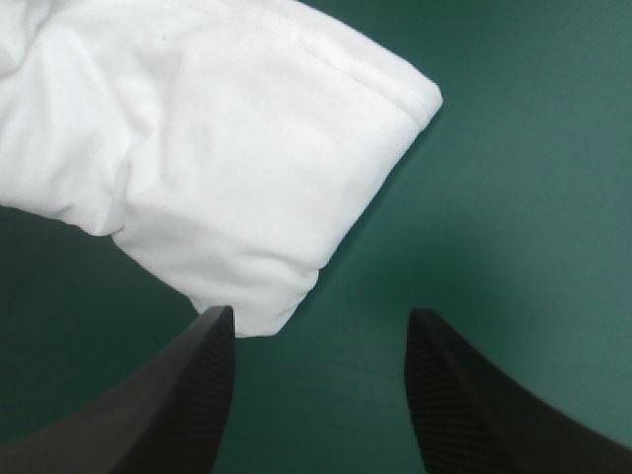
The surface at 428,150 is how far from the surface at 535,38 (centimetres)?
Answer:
6.9
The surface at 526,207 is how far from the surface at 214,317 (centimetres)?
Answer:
16.5
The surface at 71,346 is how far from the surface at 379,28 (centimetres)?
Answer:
24.4
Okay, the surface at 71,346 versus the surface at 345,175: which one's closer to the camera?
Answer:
surface at 345,175
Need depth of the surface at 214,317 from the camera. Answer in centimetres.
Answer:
10.9
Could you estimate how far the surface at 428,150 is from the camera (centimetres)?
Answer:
23.4
